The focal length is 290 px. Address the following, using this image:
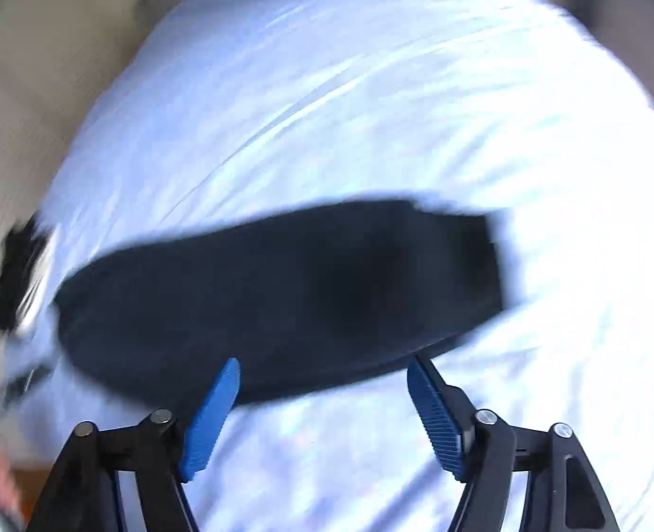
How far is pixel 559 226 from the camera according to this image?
20.4 centimetres

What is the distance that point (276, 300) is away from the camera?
242 millimetres

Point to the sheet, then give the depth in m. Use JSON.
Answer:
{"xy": [365, 93], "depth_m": 0.317}

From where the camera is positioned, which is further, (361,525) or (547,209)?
(547,209)

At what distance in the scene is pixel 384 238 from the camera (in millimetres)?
239

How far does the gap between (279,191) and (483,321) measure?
0.227m

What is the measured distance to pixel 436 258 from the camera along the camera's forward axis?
0.223m

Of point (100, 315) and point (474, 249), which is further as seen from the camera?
point (100, 315)

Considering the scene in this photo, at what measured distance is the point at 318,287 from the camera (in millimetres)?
238

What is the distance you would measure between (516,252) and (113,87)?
1.456m

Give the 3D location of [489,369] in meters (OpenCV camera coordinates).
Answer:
(0.125, 0.078, 0.188)

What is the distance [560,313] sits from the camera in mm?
182

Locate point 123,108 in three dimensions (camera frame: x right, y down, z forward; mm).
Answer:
(-571, -454, 584)

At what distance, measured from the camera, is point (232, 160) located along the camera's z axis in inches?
12.95

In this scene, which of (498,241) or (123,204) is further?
(123,204)

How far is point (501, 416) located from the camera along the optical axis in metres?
0.172

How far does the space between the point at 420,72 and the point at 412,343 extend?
33.7cm

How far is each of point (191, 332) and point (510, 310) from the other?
0.917 ft
